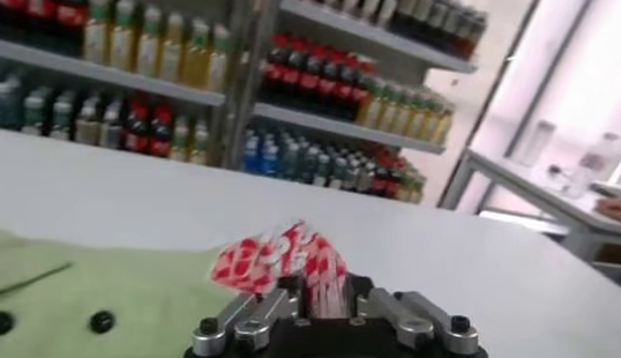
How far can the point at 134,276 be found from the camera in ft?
0.96

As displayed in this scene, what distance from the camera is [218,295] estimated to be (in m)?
0.31

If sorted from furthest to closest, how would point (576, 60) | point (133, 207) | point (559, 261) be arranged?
point (576, 60)
point (559, 261)
point (133, 207)

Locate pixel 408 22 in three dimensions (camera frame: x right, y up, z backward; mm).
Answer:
(366, 586, -1458)

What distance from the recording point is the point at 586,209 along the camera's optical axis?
1122 millimetres

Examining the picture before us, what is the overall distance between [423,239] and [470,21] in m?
1.28

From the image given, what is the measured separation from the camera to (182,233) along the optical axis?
1.210 ft

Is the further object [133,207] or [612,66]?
[612,66]

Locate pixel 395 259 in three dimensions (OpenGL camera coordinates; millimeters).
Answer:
(104, -99, -469)

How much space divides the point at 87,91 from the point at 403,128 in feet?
3.97

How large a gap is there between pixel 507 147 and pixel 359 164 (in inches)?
59.78

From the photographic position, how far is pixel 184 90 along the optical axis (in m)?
1.22

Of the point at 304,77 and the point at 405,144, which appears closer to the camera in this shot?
the point at 304,77

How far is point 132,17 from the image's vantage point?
45.12 inches

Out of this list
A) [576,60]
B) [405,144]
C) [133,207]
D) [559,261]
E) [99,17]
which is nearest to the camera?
[133,207]

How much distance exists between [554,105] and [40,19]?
9.146 ft

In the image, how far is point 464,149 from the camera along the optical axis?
1.53 metres

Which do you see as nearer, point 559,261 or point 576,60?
point 559,261

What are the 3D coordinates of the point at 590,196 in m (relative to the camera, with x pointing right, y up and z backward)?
(0.961, -0.062, -1.324)

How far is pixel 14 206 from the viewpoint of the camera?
1.057ft

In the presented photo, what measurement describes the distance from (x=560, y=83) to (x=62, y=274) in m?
2.92

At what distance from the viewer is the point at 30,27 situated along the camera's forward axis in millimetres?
1062

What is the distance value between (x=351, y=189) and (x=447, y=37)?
2.331 ft
